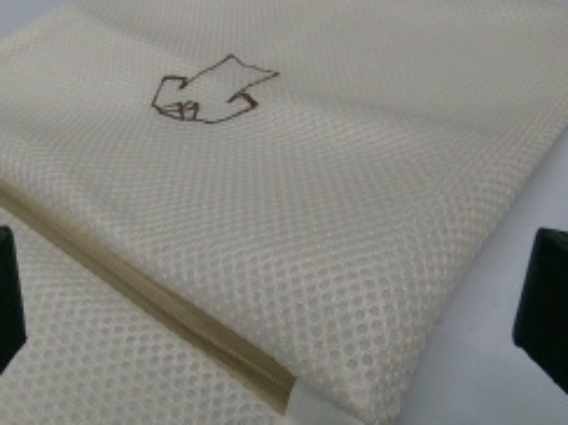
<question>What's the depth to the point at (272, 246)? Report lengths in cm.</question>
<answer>16.9</answer>
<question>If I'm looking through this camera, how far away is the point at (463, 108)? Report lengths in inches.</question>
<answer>10.1</answer>
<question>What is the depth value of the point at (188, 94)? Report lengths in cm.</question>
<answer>25.7</answer>
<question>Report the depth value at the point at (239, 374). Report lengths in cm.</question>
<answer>14.6</answer>
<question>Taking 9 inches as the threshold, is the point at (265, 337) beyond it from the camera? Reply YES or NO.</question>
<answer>NO.</answer>
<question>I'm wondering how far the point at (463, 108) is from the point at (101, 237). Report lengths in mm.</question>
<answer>180</answer>
